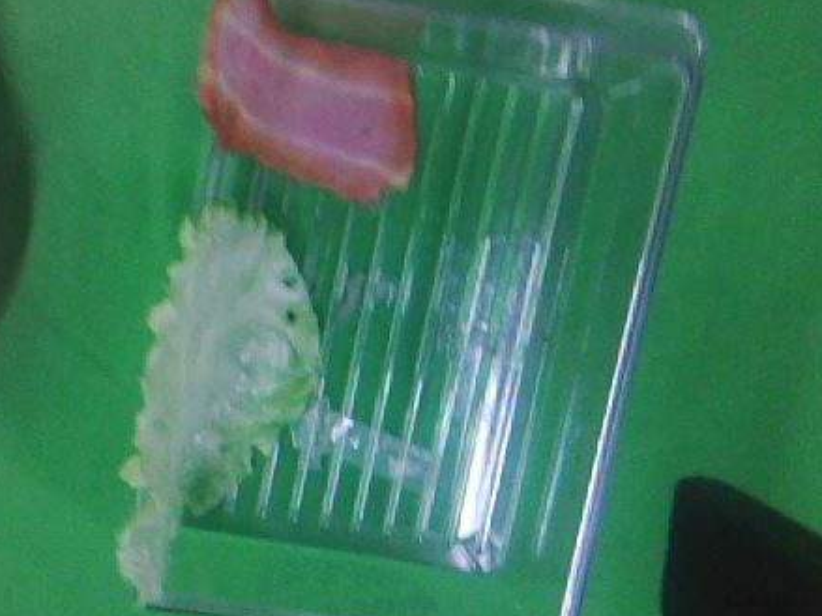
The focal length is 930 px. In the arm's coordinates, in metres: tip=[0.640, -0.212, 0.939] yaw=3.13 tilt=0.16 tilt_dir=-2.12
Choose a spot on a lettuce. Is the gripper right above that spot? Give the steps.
Lettuce: pixel (233, 375)
Where the gripper would land: (232, 298)
Gap right in the picture: about 0.001 m
Gap up in the picture: about -0.029 m
Picture right, in the arm's axes = (cos(yaw), sin(yaw)) = (cos(3.13), sin(3.13)) = (-1.000, 0.012)
Picture up, in the arm's axes = (-sin(yaw), cos(yaw)) = (-0.012, -1.000)
Move = gap right * picture right + gap up * picture up = 0.001 * (-1.000, 0.012) + (-0.029) * (-0.012, -1.000) = (-0.001, 0.029) m
Target = tip + move = (0.640, -0.212) + (-0.001, 0.029) = (0.639, -0.183) m
Distance to move = sqrt((-0.001)^2 + 0.029^2) = 0.029 m
Lined up (within 0.02 m)? 0.029 >= 0.02, so no
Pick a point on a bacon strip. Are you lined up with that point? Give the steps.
Bacon strip: pixel (319, 109)
Where the gripper would land: (232, 298)
Gap right in the picture: about 0.030 m
Gap up in the picture: about 0.055 m
Picture right, in the arm's axes = (cos(yaw), sin(yaw)) = (cos(3.13), sin(3.13)) = (-1.000, 0.012)
Picture up, in the arm's axes = (-sin(yaw), cos(yaw)) = (-0.012, -1.000)
Move = gap right * picture right + gap up * picture up = 0.030 * (-1.000, 0.012) + 0.055 * (-0.012, -1.000) = (-0.031, -0.055) m
Target = tip + move = (0.640, -0.212) + (-0.031, -0.055) = (0.609, -0.267) m
Distance to move = sqrt((-0.031)^2 + (-0.055)^2) = 0.063 m
Lined up (within 0.02 m)? 0.063 >= 0.02, so no
